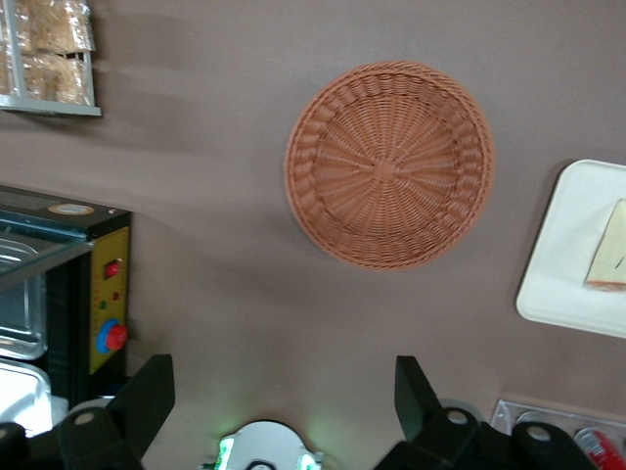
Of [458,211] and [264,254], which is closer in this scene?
[458,211]

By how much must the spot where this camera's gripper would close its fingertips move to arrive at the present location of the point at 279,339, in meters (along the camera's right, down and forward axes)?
(-0.054, 0.127, 0.523)

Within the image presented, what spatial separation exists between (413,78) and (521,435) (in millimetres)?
497

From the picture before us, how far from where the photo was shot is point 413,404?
4.71 inches

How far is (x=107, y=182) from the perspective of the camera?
0.63 metres

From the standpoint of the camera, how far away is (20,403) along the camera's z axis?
62.9 centimetres

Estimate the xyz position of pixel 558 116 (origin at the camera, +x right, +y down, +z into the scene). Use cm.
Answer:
(35.3, -18.1, 54.9)

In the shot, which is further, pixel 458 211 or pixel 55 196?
pixel 55 196

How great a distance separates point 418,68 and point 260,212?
0.32 metres

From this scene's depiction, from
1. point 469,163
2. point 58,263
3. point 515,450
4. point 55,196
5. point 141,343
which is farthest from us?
point 141,343

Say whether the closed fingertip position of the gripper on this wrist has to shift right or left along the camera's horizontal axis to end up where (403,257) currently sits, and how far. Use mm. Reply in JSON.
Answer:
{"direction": "right", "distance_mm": 146}

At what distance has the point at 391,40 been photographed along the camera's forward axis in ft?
1.78

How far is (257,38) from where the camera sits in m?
0.56

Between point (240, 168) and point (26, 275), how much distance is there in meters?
0.32

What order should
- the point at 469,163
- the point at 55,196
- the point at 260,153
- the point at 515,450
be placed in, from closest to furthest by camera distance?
the point at 515,450, the point at 469,163, the point at 260,153, the point at 55,196

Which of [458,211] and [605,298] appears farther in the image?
[605,298]

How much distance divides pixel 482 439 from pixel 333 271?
1.779 feet

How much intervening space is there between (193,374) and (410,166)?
1.793 feet

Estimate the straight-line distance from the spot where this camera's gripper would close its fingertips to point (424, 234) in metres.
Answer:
0.46

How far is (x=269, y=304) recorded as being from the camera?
0.67 m

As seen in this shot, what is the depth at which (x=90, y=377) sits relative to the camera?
2.022 feet

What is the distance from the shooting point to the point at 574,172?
1.857 ft

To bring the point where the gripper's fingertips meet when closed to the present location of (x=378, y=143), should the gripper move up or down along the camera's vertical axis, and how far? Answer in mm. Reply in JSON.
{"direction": "up", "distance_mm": 197}

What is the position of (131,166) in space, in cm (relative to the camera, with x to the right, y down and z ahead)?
(-30.4, -12.1, 62.4)

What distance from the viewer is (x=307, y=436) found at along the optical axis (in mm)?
736

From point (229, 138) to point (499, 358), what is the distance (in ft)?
1.94

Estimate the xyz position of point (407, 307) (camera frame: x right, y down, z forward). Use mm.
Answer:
(157, 116, 649)
